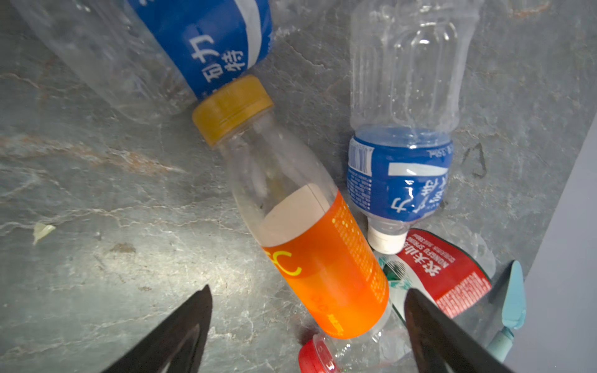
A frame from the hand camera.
Q: Cropping slivers off the image's upper edge, which object is lost sooner, the blue-labelled bottle seen at <409, 36> or the pale-blue trowel seen at <515, 301>?
A: the blue-labelled bottle
Q: Turn the image a quarter turn counterclockwise. Which of the pale-blue trowel seen at <515, 301> or the blue-labelled bottle seen at <409, 36> would then be further left?
A: the blue-labelled bottle
Q: To tow the pale-blue trowel seen at <515, 301> farther from the blue-labelled bottle seen at <409, 36>, which way should the robot drag it, right or left?
A: right
Q: If the blue-labelled bottle seen at <409, 36> stays put and the pale-blue trowel seen at <515, 301> is nudged sideways toward it, is the pale-blue trowel seen at <515, 301> nudged left or right?
A: left
